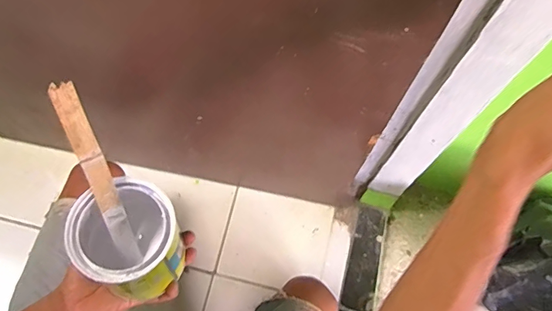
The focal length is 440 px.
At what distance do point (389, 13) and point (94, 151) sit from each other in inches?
12.25

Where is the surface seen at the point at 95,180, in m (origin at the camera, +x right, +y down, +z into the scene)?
(-0.179, 0.025, 0.426)

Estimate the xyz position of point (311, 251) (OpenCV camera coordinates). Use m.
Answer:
(0.073, 0.197, 0.922)

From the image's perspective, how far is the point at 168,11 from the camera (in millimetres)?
639

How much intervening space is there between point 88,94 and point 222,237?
1.320ft

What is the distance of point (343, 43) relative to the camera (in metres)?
0.470

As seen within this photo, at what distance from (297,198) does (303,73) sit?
0.482 meters

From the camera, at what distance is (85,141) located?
0.407 m

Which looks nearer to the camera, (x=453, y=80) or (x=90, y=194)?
(x=90, y=194)

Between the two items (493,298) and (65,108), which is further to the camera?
(493,298)

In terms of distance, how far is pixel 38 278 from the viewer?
0.639 m

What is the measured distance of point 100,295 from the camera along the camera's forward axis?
50.3cm

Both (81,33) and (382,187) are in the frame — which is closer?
(81,33)

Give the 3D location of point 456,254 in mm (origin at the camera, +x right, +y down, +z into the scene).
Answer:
(124, 68, 315)

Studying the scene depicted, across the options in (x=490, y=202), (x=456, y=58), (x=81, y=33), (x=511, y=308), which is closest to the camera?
(x=490, y=202)

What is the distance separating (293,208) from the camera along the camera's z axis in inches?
37.86

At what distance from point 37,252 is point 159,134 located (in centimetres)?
28.8

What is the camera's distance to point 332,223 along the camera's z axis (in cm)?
94.5

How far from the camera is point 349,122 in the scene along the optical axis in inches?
24.30

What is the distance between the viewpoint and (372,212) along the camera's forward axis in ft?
3.121

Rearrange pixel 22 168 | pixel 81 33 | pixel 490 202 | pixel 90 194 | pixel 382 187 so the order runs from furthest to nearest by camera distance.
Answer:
1. pixel 22 168
2. pixel 382 187
3. pixel 81 33
4. pixel 90 194
5. pixel 490 202

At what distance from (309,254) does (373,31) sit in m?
0.576

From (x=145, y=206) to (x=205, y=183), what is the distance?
47.0cm
